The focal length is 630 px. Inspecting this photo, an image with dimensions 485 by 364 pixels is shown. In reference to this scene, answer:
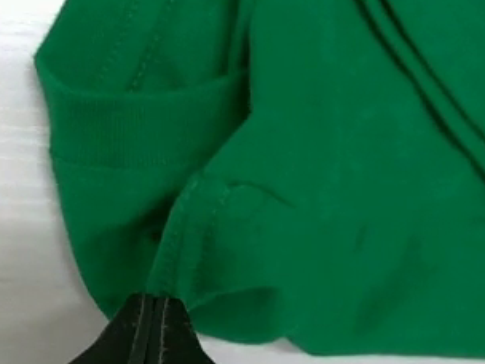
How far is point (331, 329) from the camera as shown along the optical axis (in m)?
0.174

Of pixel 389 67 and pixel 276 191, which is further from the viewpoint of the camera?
pixel 389 67

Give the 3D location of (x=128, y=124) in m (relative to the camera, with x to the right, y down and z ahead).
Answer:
(-0.028, -0.014, 0.152)

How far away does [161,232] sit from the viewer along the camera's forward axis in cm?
15.9

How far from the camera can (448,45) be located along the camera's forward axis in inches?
6.89

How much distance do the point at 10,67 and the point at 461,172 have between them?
12.5 cm

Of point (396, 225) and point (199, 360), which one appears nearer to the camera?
point (199, 360)

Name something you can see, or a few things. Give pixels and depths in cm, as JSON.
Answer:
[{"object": "green shirt", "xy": [398, 91], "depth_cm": 17.6}]

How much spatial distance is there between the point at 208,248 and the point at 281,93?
4.1 centimetres

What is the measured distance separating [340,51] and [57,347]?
11.0 cm

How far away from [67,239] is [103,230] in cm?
1.3

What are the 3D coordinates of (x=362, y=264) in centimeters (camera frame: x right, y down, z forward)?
(3.3, 2.3, 17.6)

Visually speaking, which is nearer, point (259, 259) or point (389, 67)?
point (259, 259)

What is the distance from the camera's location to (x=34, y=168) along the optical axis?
158 mm

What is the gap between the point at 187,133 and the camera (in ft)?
0.515

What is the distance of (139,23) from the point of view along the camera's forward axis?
0.518 ft

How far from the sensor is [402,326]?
0.179 metres

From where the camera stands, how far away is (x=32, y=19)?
0.154 meters
